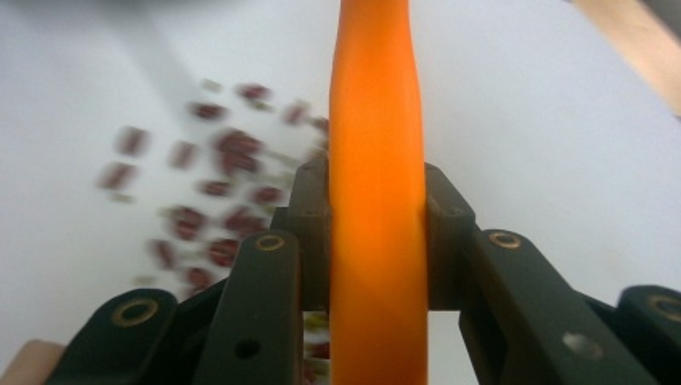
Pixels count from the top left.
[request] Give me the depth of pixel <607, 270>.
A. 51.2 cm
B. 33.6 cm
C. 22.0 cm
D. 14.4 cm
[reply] C
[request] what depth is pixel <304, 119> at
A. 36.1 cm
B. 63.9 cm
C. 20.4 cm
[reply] C
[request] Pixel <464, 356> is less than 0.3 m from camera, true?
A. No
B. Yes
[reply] B
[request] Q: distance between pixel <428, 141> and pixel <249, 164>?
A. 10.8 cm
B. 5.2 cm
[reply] A
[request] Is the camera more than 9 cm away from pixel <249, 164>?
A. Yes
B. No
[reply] A
